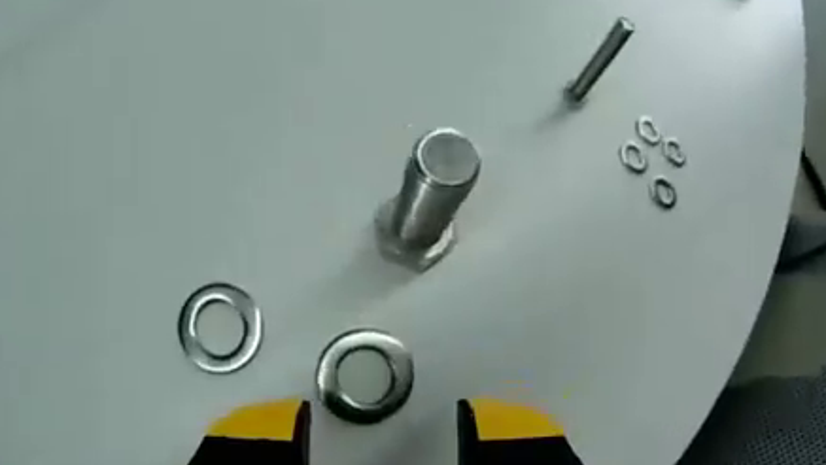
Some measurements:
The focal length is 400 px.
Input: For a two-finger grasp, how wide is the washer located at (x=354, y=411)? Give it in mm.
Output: Approx. 38 mm
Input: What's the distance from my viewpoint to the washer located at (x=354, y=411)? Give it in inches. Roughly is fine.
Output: Approx. 6 in
